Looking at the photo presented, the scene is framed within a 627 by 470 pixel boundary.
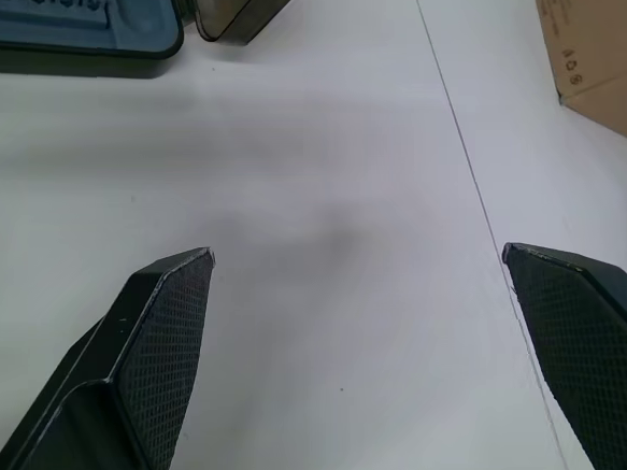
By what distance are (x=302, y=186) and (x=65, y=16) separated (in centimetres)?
10.0

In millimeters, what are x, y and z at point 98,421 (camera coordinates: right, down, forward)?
(-30, 26, 58)

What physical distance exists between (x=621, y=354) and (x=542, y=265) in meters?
0.02

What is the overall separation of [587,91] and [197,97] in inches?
13.25

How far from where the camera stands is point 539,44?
360 millimetres

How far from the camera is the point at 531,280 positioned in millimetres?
91

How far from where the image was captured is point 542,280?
87 mm

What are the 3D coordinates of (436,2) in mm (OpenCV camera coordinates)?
(81, -153, 279)

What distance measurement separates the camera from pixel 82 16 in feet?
0.44

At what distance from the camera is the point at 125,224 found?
5.12 inches

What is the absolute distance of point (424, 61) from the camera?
0.26 meters

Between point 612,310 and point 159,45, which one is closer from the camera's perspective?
point 612,310

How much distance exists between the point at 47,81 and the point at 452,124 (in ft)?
0.69

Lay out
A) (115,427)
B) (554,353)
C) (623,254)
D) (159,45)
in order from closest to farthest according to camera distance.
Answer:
1. (115,427)
2. (554,353)
3. (159,45)
4. (623,254)

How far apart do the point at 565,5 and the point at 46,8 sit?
1.266 feet

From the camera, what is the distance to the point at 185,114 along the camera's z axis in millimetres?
151

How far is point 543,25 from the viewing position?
366mm

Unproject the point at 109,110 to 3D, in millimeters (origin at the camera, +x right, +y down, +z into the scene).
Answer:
(-67, -41, 136)

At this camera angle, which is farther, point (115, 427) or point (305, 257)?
point (305, 257)

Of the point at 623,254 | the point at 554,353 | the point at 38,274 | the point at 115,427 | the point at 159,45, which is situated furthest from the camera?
the point at 623,254

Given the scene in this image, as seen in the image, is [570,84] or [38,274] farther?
[570,84]

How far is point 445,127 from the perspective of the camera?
0.827 ft

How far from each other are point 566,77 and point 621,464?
14.50 inches
